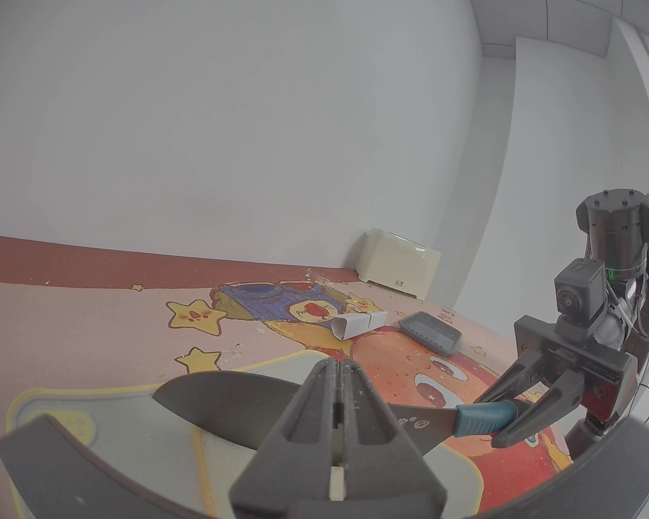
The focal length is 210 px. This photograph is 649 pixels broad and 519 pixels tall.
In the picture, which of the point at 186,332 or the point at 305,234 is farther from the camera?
the point at 305,234

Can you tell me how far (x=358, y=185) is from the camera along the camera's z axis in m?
0.568

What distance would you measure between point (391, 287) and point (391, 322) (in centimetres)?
25.3

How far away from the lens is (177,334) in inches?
6.25

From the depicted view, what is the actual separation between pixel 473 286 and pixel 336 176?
45.12 inches

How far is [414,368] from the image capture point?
23.6 cm

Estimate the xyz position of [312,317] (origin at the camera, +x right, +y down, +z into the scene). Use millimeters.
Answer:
(-16, 80, 290)

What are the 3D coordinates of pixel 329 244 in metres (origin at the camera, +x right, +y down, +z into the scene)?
(0.013, -0.041, 0.574)

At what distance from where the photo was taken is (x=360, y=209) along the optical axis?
0.615m

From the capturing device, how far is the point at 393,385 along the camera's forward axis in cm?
19.3

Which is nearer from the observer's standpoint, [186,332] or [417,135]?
[186,332]

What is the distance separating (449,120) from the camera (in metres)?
0.862

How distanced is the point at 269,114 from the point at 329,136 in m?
0.159

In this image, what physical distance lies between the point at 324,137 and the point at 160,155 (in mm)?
322

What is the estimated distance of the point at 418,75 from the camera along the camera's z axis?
22.34 inches

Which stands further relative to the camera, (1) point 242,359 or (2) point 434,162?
(2) point 434,162

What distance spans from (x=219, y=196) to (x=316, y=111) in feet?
0.854

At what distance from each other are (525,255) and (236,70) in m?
1.501

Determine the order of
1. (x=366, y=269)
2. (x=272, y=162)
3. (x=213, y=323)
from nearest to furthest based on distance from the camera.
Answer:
1. (x=213, y=323)
2. (x=272, y=162)
3. (x=366, y=269)

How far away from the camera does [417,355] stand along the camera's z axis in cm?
27.2

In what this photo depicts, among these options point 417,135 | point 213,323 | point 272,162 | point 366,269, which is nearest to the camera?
point 213,323

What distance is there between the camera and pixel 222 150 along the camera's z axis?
0.296 m

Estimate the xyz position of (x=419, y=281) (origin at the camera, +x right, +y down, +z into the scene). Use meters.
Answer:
(0.284, 0.066, 0.604)
